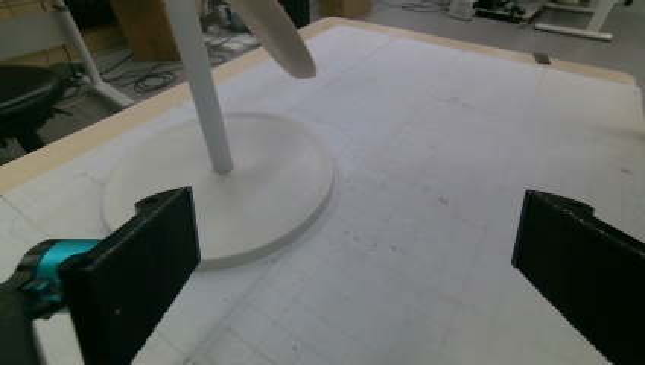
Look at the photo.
Depth reading at the spot at pixel (423, 31), in centimeters? Number only.
Answer: 260.0
Is the spot at pixel (34, 69) more than 200 centimetres from where the picture was taken?
Answer: no
How far does the camera sit from the spot at pixel (64, 128), in centimeters? Number only.
Answer: 153.5
Between the spot at pixel (374, 301) and the spot at pixel (470, 46), what's the distance, in centimeters? Number only.
Answer: 54.6
